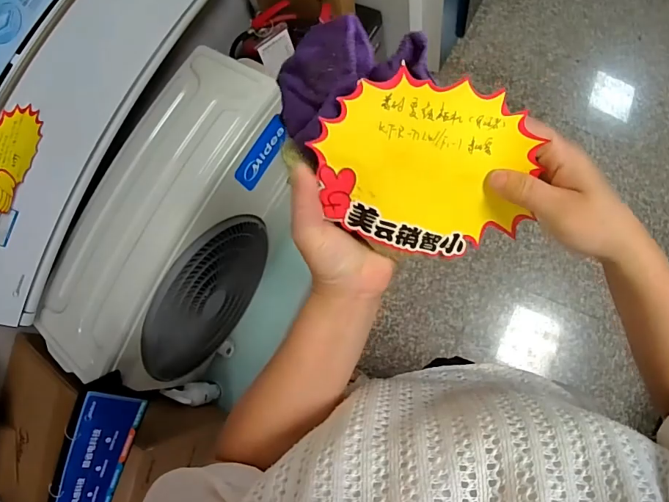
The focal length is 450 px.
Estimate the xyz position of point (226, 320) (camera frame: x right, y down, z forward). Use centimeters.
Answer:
(-29.7, 18.7, 119.1)

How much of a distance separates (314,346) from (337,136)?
15.4cm

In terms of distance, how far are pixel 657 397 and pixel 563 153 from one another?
0.230 metres

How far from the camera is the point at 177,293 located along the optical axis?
2.976 feet

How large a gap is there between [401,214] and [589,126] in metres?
1.358

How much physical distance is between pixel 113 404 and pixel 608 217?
0.840 metres

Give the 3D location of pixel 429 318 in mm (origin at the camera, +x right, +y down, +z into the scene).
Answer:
(279, 202, 1314)

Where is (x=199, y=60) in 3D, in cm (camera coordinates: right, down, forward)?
(-31.2, -40.1, 89.4)

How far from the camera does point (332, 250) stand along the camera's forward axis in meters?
0.314

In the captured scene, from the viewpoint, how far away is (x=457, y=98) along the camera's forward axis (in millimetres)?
247

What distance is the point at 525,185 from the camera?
0.833 feet

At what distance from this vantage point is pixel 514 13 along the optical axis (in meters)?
1.447

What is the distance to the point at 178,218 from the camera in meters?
0.856

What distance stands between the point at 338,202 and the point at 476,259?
1089mm

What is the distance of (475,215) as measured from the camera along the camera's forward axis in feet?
0.972

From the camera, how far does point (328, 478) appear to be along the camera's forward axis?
234mm

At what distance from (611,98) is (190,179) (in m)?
1.385

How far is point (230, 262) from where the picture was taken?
3.423 ft
